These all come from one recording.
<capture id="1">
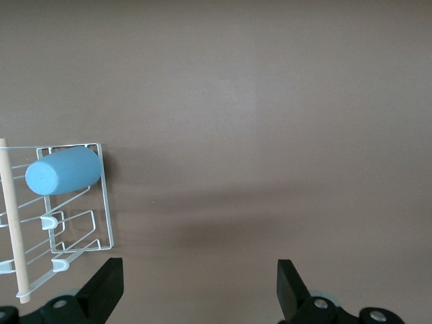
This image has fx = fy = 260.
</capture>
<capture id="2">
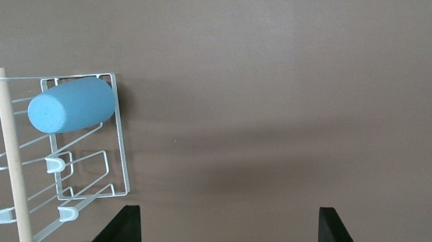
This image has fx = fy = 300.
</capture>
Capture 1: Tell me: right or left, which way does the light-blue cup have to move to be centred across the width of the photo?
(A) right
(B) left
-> (A)
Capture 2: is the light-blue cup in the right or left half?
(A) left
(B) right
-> (A)
